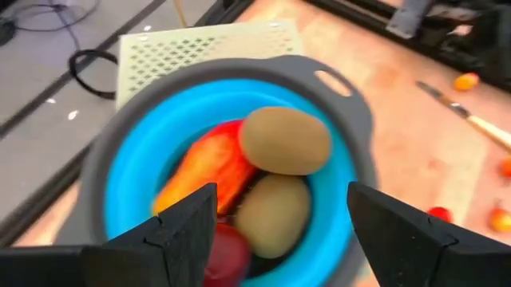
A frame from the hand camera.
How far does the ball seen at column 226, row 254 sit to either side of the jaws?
It's 3.2 centimeters to the left.
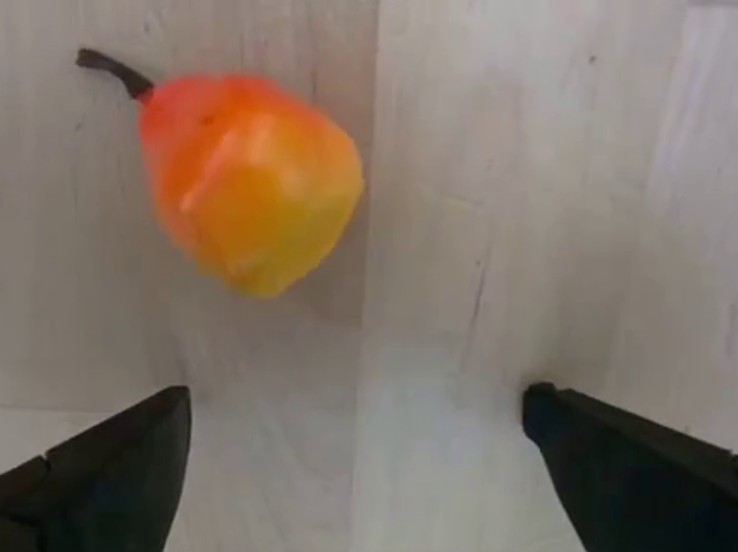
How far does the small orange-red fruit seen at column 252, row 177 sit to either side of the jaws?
It's 1.8 centimeters to the left.
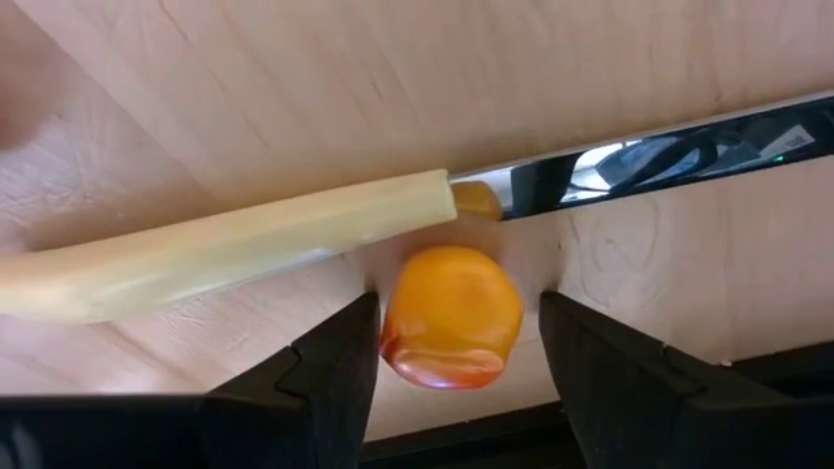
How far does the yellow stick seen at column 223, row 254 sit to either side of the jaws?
It's 4.7 centimeters to the left.
